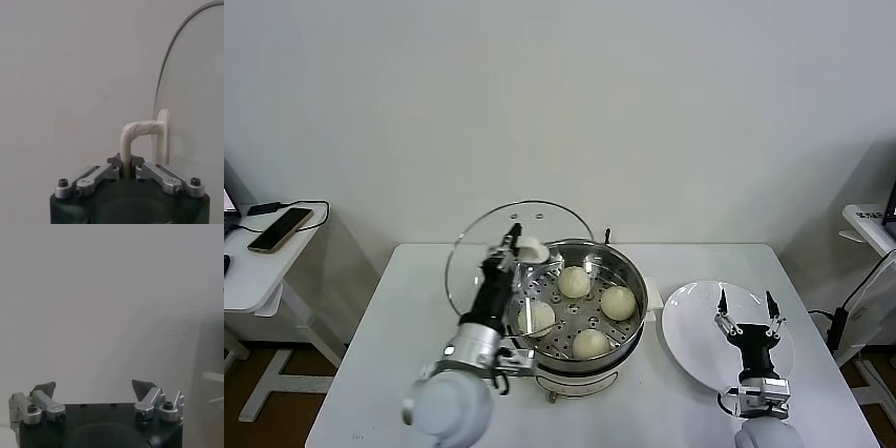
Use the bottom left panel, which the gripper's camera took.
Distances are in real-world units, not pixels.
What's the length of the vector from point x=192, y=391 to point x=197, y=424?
Approximately 11.3cm.
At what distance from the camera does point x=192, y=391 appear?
Approximately 71.7cm.
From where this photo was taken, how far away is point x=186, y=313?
Approximately 71.9cm.
